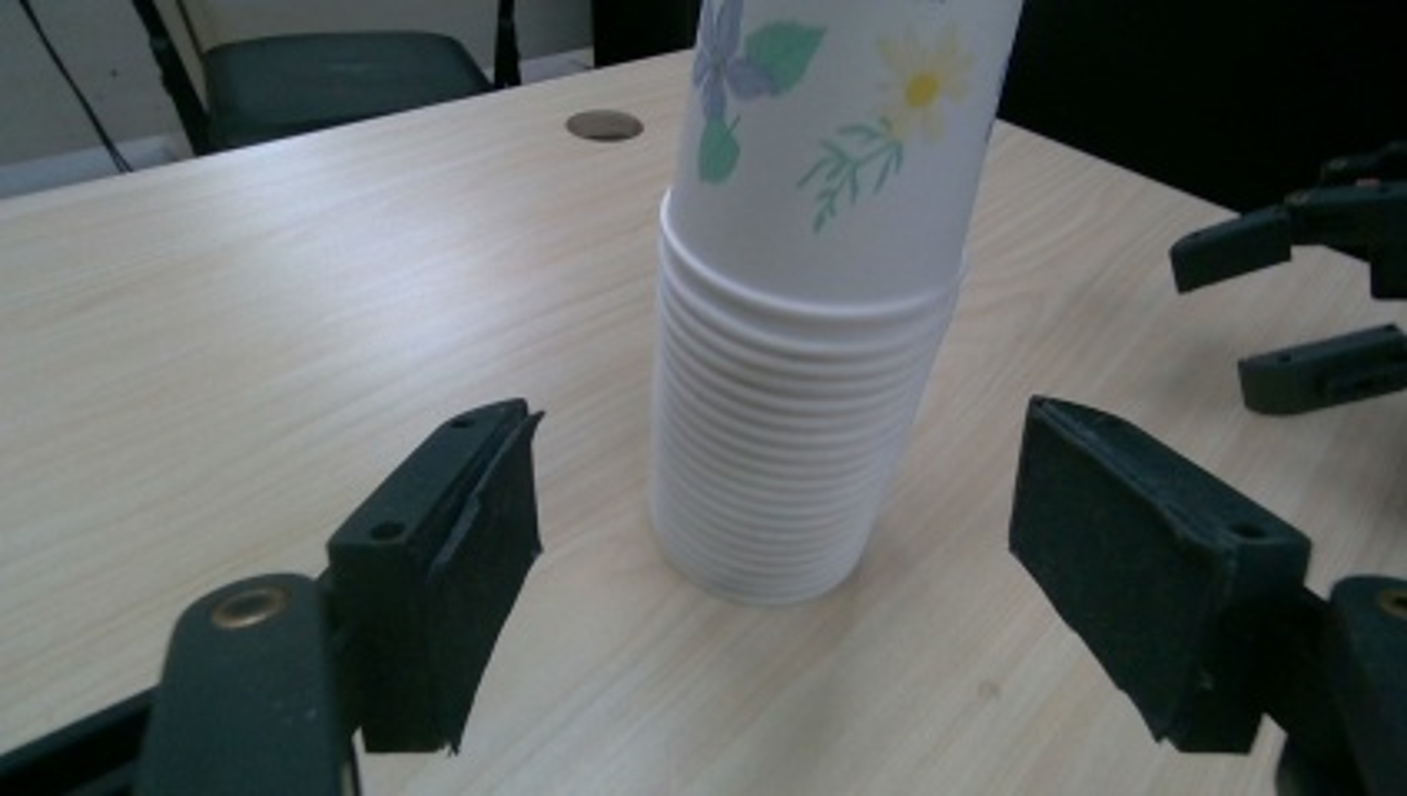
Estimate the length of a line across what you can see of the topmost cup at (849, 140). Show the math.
Real span ≈ 5.8 cm
Opposite edges: (687, 112), (981, 164)
Span in the image = √((981 - 687)² + (164 - 112)²) = 299 px
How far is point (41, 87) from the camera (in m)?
1.115
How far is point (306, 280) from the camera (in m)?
0.315
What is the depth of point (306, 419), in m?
0.255
